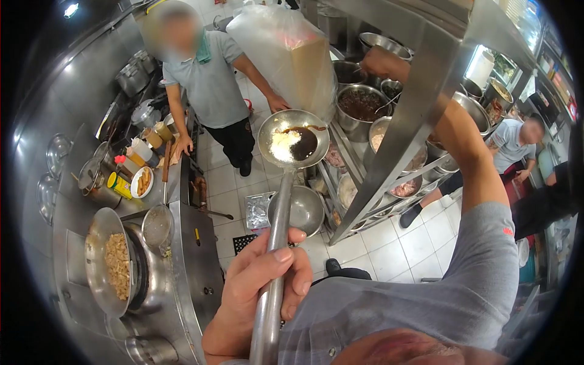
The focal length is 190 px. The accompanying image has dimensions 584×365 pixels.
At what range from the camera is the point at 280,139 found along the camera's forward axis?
36.9 centimetres

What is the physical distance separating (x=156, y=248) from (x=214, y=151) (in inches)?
51.59

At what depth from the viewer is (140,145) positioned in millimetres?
744

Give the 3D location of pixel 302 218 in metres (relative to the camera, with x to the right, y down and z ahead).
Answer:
(0.023, 0.345, 1.160)

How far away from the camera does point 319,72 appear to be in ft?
0.996

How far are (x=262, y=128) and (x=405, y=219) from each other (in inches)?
60.05

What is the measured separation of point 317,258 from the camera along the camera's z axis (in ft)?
4.254

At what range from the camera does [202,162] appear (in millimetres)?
1788

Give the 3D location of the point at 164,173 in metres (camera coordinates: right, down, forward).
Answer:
(-0.677, 0.043, 0.768)

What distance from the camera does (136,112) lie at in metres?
0.978

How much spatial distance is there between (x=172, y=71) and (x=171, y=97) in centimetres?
15.2

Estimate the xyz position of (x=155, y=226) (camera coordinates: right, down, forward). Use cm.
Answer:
(-73.9, 32.0, 71.6)

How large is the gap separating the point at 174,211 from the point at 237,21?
853 mm

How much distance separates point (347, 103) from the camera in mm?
391

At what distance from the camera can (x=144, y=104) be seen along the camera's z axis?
1.028 m

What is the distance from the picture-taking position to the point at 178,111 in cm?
86.7

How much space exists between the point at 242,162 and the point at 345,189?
1139mm
